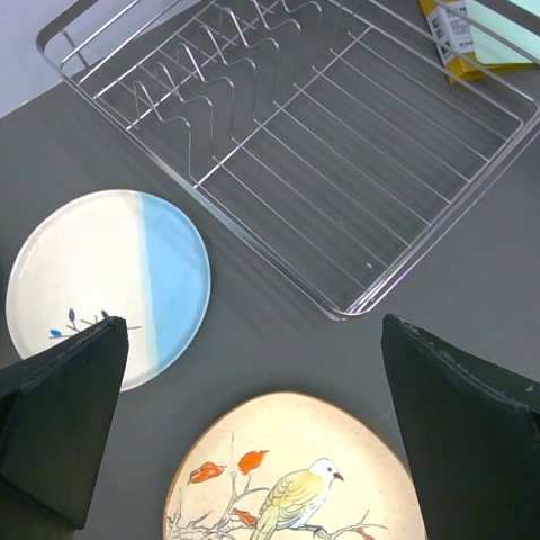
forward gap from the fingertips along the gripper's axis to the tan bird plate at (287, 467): 3.0 cm
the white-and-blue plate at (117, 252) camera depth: 44.8 cm
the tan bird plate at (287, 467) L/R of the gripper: right
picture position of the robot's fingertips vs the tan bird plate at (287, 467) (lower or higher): higher
